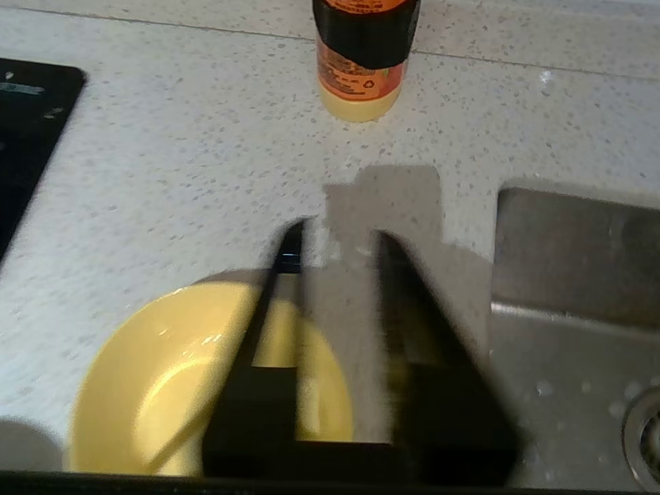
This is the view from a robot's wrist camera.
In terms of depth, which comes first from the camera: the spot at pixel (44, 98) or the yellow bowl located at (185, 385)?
yellow bowl located at (185, 385)
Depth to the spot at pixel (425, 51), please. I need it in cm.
30.9
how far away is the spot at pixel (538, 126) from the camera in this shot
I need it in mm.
282
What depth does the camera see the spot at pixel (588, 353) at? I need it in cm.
24.3
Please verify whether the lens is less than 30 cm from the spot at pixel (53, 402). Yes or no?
Yes.
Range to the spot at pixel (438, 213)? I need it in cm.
25.9
